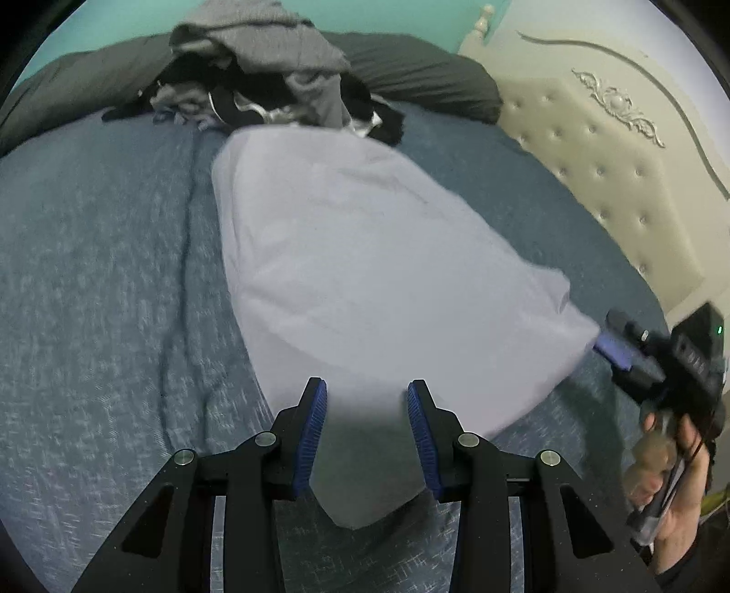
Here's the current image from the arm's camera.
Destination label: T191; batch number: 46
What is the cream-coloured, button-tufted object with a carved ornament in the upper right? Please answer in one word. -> Headboard
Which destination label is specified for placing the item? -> Label T191
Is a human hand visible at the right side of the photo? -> Yes, a human hand is visible at the right side.
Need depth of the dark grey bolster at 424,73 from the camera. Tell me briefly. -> The camera is 0.594 m from the dark grey bolster at 424,73.
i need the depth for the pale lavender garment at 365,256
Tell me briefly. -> Its depth is about 0.166 m.
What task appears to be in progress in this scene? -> Clothing or fabric on a bed appears to be being handled, possibly for folding or sorting.
